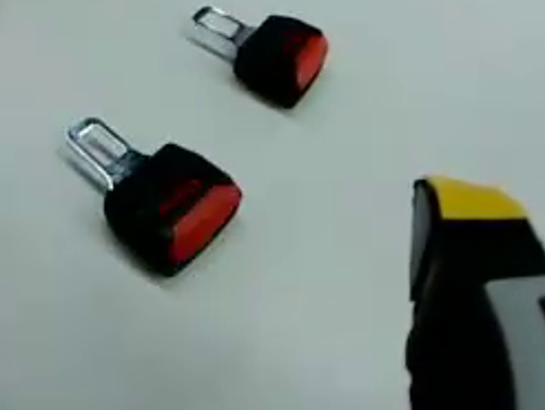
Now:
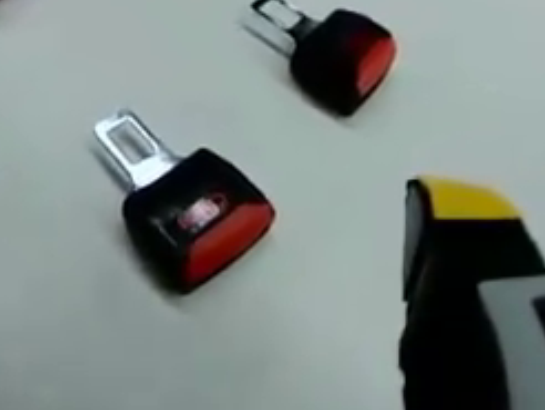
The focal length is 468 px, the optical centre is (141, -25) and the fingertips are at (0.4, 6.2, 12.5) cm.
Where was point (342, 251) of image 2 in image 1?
[304, 223]
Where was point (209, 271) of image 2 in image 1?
[191, 252]
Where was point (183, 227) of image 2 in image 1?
[164, 215]
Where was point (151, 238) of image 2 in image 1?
[134, 228]
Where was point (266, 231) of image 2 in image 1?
[235, 211]
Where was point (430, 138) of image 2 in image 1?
[371, 126]
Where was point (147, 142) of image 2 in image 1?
[115, 146]
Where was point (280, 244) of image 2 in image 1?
[247, 223]
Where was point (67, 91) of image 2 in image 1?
[27, 106]
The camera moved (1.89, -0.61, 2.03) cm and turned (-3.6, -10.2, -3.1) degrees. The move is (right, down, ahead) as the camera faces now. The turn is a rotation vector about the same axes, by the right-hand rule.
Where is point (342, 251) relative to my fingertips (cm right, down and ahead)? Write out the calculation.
Match in image 1: (304, 223)
Lens distortion: too large to triangulate
Estimated depth ≈ 16.3 cm
Right of the camera ≈ 8.7 cm
Down from the camera ≈ 11.9 cm
From the fingertips = (right, down, depth) - fingertips = (8.7, 11.9, 16.3) - (0.4, 6.2, 12.5) = (8.3, 5.7, 3.8) cm
If I closed now, would that point be between the fingertips? no
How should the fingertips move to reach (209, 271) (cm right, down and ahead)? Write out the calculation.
Match in image 1: (191, 252)
Lens distortion: too large to triangulate
Estimated depth ≈ 14.8 cm
Right of the camera ≈ 2.5 cm
Down from the camera ≈ 11.0 cm
From the fingertips = (right, down, depth) - fingertips = (2.5, 11.0, 14.8) - (0.4, 6.2, 12.5) = (2.1, 4.8, 2.3) cm
If I closed now, would that point be between the fingertips? no
